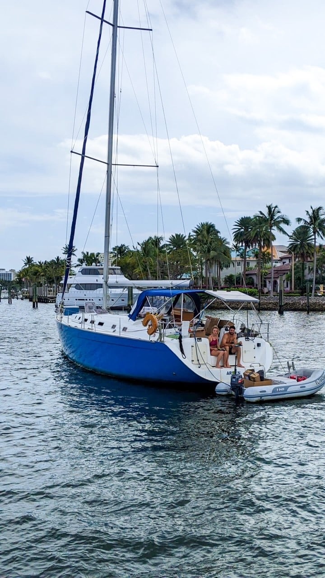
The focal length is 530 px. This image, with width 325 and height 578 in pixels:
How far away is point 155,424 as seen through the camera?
1356 cm

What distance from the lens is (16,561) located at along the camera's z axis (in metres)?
7.21

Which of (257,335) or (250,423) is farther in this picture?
(257,335)

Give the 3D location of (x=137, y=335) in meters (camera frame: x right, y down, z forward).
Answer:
(-0.81, 1.52, 17.36)

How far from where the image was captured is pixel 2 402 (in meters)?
16.4

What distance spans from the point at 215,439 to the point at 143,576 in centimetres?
569

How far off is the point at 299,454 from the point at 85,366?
11.5 meters

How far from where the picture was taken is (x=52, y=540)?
7762 millimetres

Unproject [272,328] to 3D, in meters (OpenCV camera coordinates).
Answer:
(9.14, 3.31, 43.84)

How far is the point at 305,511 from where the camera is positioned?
8625 mm

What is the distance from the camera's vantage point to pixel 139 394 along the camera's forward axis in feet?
54.7

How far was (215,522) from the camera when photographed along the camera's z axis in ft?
27.0

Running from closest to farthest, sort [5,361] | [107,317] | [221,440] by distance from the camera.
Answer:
[221,440]
[107,317]
[5,361]

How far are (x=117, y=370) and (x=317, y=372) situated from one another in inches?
263

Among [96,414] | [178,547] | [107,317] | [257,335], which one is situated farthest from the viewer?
[107,317]

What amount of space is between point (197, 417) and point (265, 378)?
3340 mm

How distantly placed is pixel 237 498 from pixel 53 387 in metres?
10.8

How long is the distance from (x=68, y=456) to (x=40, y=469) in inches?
33.9

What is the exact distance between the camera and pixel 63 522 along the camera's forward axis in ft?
27.1

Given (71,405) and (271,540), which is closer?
(271,540)

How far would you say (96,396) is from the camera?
1694 centimetres

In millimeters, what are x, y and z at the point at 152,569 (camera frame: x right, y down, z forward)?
(-134, 3696, 6988)
